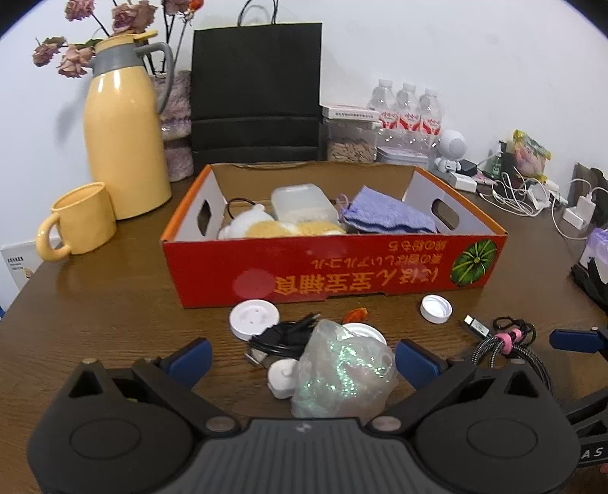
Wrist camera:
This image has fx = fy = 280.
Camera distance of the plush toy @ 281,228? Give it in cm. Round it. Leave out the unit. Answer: 24
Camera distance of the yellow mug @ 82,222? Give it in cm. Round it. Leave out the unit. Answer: 29
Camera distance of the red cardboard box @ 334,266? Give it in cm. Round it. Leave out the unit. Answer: 23
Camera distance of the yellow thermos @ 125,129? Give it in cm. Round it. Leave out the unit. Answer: 32
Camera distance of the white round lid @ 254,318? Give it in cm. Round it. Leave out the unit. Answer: 22
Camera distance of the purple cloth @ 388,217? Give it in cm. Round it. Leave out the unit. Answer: 27
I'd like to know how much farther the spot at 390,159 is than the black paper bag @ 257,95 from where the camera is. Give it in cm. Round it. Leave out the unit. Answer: 8
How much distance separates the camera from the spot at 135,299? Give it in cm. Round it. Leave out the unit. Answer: 25
